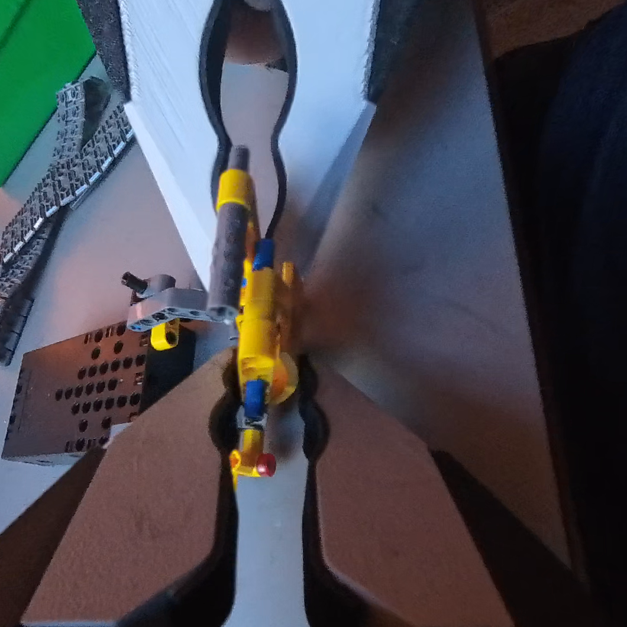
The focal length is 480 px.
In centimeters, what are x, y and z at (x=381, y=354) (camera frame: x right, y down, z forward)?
(2.1, 1.5, 15.5)

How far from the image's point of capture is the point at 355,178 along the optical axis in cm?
19.2

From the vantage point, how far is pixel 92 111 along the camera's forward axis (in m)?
0.351

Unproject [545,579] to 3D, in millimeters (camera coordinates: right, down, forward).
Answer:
(34, 40, 67)

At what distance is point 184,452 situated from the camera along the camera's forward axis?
0.088 metres

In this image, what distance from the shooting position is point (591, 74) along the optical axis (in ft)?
0.753

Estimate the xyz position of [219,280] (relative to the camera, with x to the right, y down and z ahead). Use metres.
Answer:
(-0.022, -0.006, 0.109)

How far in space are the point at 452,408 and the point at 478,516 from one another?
5.9 cm

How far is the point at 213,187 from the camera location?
0.135 meters

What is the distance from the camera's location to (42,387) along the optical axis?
21.0cm

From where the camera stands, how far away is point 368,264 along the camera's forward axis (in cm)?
17.2

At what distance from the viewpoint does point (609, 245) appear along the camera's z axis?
0.158 metres

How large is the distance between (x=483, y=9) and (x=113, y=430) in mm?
199

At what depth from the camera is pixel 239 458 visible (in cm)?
13.1
